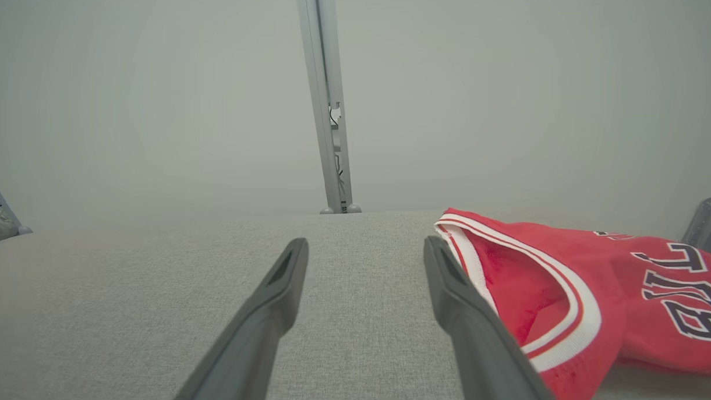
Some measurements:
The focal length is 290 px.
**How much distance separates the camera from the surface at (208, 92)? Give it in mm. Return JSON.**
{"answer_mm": 698}

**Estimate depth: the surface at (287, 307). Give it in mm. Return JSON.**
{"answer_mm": 82}

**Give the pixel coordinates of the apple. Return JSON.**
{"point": null}

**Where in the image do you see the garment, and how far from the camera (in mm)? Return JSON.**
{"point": [578, 291], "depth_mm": 184}

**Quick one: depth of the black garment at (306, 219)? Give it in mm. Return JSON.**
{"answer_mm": null}

